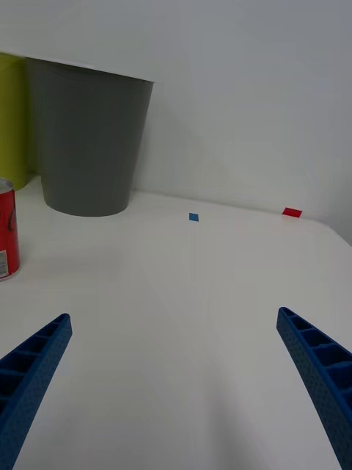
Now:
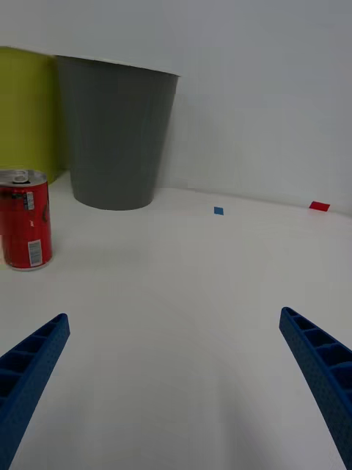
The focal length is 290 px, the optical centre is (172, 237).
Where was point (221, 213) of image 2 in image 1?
[197, 219]
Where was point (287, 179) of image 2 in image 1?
[261, 186]
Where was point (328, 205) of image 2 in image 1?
[300, 212]
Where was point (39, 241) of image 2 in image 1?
[4, 251]
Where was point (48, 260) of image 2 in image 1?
[16, 271]
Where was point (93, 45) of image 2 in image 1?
[66, 46]
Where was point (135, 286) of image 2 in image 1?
[107, 296]
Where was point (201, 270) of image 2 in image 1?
[176, 279]
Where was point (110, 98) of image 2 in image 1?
[82, 102]
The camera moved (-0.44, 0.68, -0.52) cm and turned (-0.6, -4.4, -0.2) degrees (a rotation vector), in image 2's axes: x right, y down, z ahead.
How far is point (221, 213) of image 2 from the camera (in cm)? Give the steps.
In image 1: (197, 219)
Lens distortion: small
Without the rotation = (197, 219) rotated by (0.6, 4.4, 0.2) degrees = (220, 216)
Parallax in y = 216 - 213 = 3 px, too small to triangulate
Estimated depth: about 57.4 cm
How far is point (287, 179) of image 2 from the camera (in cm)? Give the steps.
In image 1: (261, 186)
Lens distortion: small
Without the rotation = (261, 186) rotated by (0.6, 4.4, 0.2) degrees = (286, 182)
Parallax in y = 182 - 179 = 3 px, too small to triangulate
Estimated depth: about 65.4 cm
